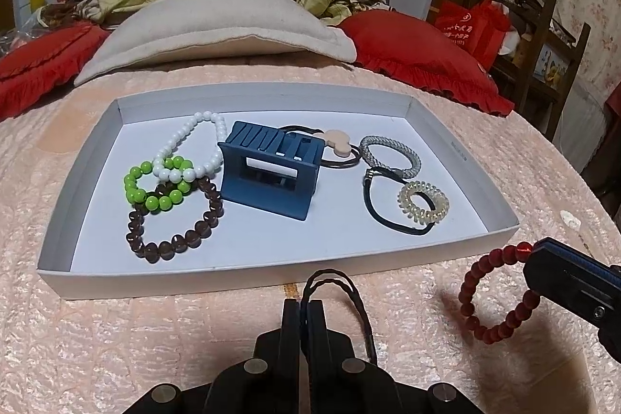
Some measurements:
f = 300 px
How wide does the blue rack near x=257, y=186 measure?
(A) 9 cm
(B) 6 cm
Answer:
(B) 6 cm
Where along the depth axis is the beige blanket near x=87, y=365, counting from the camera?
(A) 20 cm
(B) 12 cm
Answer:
(B) 12 cm
